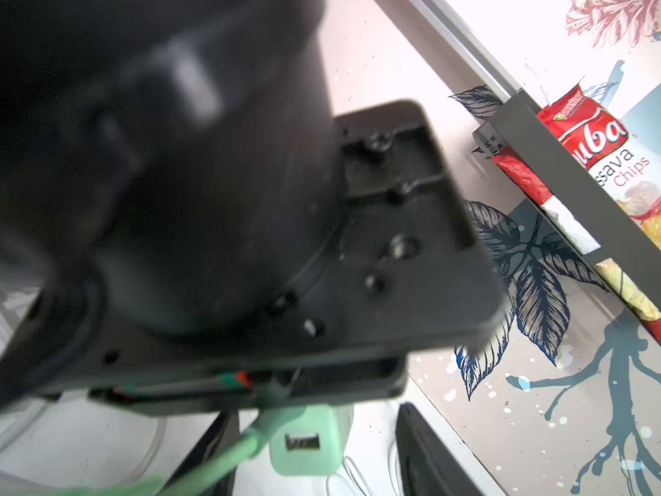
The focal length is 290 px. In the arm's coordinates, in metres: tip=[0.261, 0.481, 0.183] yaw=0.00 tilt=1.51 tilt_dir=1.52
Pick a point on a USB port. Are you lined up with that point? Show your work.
USB port: pixel (294, 442)
Going straight down, the gripper lands at: (309, 422)
Offset right in the image ~ 0.000 m
Offset up in the image ~ -0.003 m
Image right, in the arm's axes = (cos(yaw), sin(yaw)) = (cos(0.00), sin(0.00)) = (1.000, 0.000)
Image up, in the arm's axes = (-sin(yaw), cos(yaw)) = (0.000, 1.000)
Move = offset right * image right + offset up * image up = 0.000 * (1.000, 0.000) + (-0.003) * (0.000, 1.000) = (0.000, -0.003) m
Goal = tip + move = (0.261, 0.481) + (0.000, -0.003) = (0.261, 0.478) m
Distance to move = sqrt(0.000**2 + (-0.003)**2) = 0.003 m
Lined up (within 0.02 m)? 0.003 < 0.02, so yes
